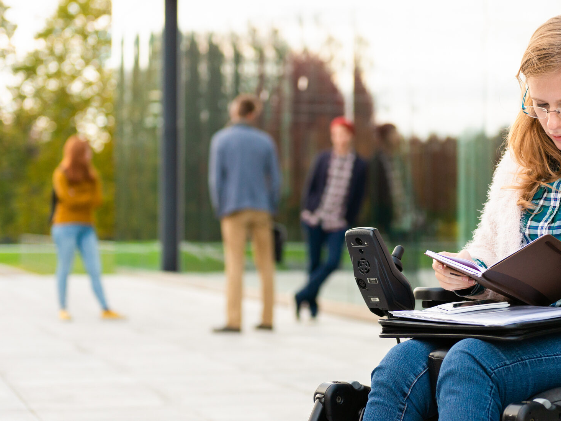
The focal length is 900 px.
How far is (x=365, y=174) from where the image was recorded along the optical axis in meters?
7.78

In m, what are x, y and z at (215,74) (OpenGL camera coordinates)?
(-0.98, 2.04, -13.57)

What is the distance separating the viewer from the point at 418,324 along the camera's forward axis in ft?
7.46

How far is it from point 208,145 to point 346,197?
6.31 m

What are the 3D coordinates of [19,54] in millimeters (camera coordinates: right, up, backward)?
(-8081, 4826, -28355)

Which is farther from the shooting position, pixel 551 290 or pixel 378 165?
pixel 378 165

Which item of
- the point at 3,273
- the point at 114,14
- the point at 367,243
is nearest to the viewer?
the point at 367,243

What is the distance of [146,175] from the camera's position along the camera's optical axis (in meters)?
16.7

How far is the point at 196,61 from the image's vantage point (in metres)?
14.1

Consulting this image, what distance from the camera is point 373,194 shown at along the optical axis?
9.73 metres

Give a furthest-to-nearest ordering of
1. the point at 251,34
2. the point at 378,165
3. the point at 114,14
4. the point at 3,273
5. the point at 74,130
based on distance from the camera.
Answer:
the point at 74,130 → the point at 114,14 → the point at 3,273 → the point at 251,34 → the point at 378,165

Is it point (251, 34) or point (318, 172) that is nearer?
point (318, 172)

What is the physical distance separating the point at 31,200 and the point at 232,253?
970 inches

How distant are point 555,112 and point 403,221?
6.92 metres

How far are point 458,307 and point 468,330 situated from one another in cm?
22

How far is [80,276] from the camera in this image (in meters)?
15.6

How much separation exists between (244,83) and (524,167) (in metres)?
10.7

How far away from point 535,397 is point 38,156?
29.7m

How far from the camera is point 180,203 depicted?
1459 cm

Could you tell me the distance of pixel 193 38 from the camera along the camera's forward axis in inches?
561

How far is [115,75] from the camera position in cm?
1924

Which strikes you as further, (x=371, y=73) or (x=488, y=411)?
(x=371, y=73)

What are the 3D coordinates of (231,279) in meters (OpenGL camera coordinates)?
(-0.39, -0.54, -7.17)
